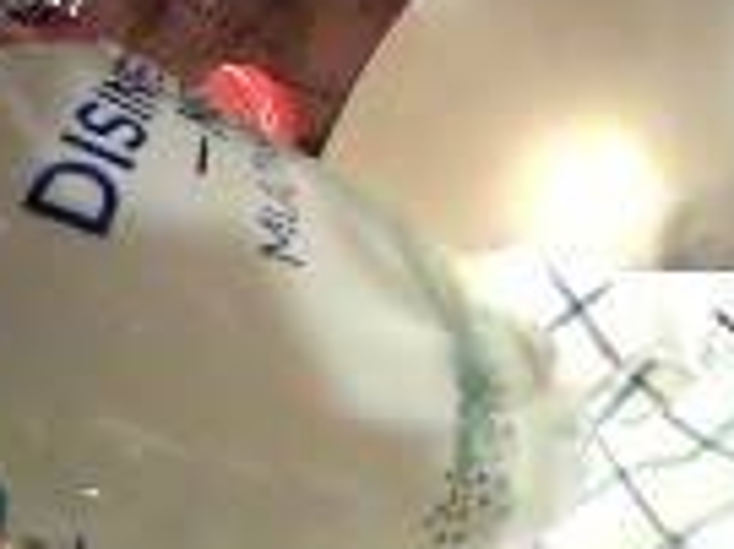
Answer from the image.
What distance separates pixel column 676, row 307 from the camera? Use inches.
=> Around 6.2 inches.
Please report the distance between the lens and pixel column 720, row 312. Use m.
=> Close to 0.148 metres.
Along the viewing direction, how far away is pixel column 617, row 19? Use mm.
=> 205 millimetres, roughly.
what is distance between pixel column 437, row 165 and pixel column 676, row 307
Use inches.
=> Roughly 6.7 inches.
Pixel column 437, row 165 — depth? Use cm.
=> Pixel column 437, row 165 sits about 26.4 centimetres away.
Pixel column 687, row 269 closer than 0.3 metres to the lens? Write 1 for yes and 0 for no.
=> 1
